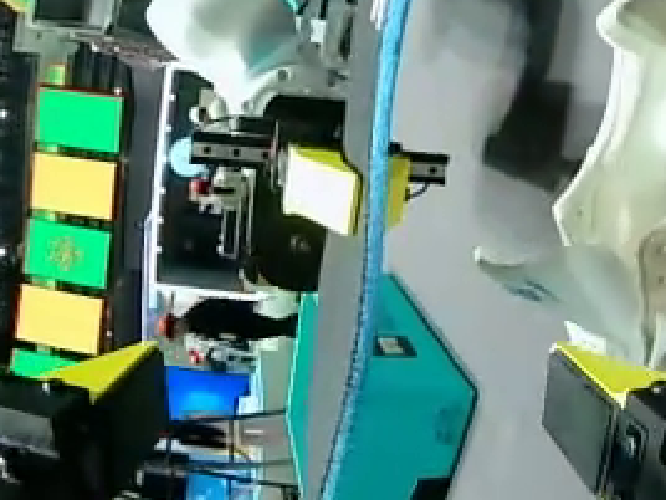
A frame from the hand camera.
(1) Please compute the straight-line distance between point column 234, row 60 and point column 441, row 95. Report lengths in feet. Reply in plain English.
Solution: 1.3 ft
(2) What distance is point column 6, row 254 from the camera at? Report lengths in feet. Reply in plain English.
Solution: Somewhere near 21.7 ft.
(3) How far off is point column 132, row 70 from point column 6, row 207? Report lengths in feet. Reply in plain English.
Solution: Straight line: 8.9 ft.
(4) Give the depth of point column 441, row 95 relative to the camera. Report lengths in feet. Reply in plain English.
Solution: About 2.3 ft.
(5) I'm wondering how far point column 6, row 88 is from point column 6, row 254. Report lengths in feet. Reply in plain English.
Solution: Around 7.7 ft, point to point.
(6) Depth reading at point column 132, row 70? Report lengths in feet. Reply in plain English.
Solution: Roughly 20.4 ft from the viewpoint.
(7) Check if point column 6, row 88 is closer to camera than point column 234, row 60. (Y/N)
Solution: N.
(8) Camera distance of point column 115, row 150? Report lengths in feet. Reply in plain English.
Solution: Roughly 21.3 ft from the viewpoint.
